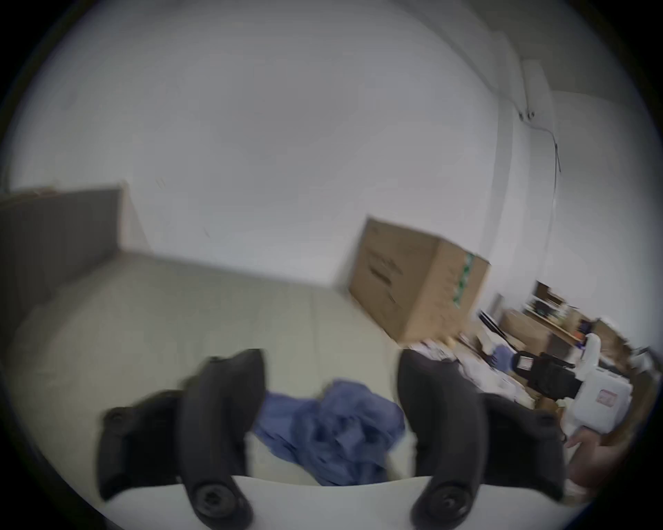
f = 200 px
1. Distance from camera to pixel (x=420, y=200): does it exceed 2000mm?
no
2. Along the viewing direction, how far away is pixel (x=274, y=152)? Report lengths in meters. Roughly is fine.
0.92m
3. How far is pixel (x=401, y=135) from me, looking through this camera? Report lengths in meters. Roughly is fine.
1.13m
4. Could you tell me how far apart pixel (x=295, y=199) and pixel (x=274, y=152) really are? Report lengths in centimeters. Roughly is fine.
29cm
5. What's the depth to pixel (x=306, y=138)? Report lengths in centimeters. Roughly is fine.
95cm
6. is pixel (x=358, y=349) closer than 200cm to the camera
yes
